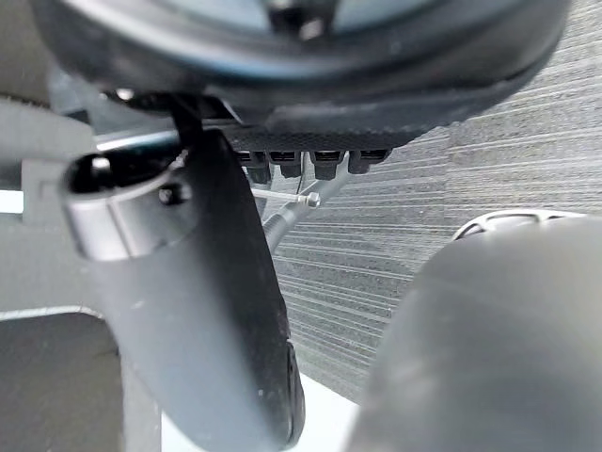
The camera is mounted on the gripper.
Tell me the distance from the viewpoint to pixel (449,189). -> Its depth is about 58.3 centimetres.
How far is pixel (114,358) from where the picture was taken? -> The camera is 18.5 centimetres from pixel (114,358).
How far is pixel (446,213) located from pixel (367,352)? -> approx 40.3 centimetres
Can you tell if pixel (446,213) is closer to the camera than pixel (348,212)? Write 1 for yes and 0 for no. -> 1
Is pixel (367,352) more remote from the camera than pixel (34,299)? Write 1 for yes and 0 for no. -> 1
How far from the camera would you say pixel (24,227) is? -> The camera is 14.0 centimetres from pixel (24,227).
